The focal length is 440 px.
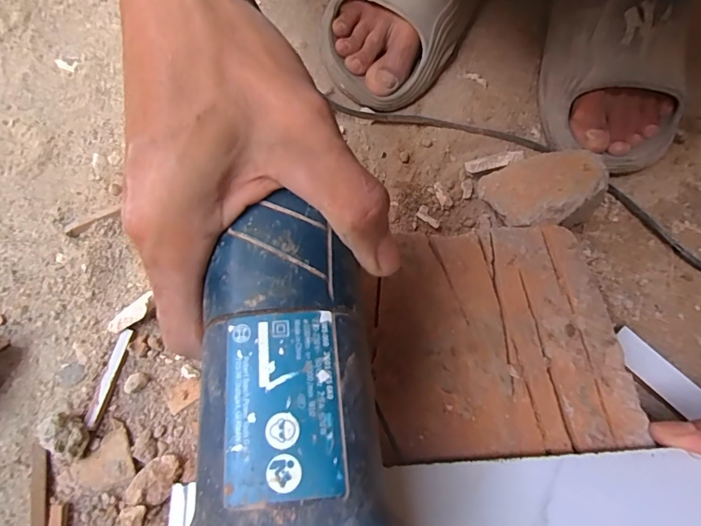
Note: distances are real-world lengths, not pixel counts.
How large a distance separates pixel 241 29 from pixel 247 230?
0.229ft

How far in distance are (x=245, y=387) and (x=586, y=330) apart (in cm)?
20.9

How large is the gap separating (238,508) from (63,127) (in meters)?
0.368

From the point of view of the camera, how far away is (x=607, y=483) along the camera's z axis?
0.214m

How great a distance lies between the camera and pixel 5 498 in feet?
0.844

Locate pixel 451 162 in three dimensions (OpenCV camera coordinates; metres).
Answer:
(0.092, -0.092, 0.407)

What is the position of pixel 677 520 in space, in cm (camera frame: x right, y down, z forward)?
(15.1, 11.9, 21.0)

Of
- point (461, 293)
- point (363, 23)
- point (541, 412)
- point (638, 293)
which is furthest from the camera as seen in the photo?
point (363, 23)

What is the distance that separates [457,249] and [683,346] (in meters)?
0.203

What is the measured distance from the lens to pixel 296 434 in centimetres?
13.1

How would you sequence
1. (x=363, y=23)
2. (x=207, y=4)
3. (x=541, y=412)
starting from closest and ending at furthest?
(x=207, y=4) → (x=541, y=412) → (x=363, y=23)

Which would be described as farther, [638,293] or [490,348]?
[638,293]

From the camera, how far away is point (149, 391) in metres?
0.294

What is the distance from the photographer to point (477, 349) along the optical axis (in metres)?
0.246

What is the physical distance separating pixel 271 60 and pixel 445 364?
173 millimetres

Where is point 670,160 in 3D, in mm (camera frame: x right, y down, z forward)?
(296, -96, 421)

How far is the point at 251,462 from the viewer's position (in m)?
0.128

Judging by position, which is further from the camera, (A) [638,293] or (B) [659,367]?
(A) [638,293]

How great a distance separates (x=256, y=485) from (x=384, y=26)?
398 millimetres

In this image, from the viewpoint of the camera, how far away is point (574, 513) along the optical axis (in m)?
0.206

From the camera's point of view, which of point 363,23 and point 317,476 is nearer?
point 317,476

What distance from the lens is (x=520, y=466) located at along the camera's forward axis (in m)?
0.214

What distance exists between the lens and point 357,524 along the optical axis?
0.400ft
